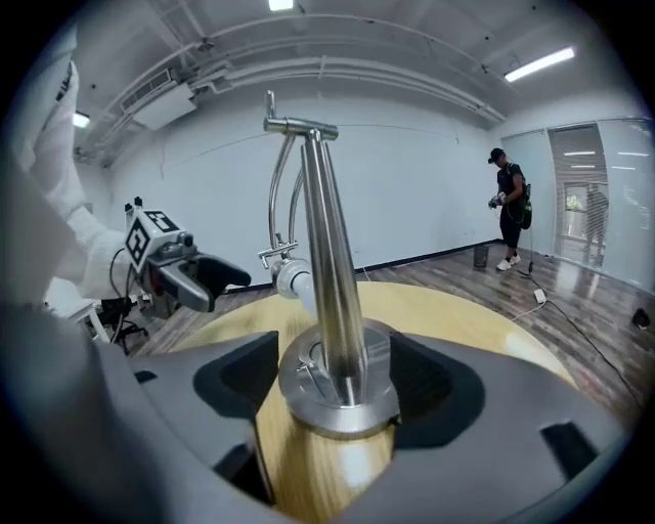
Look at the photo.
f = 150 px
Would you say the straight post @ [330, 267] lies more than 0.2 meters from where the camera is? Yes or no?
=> no
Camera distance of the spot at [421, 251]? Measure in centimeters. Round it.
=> 234 centimeters
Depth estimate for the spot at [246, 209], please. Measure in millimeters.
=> 1943 millimeters
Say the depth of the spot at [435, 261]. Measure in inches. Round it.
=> 88 inches
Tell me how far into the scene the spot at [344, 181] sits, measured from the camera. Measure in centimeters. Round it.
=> 199 centimeters
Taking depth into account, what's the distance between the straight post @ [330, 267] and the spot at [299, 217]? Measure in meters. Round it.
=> 2.05 meters
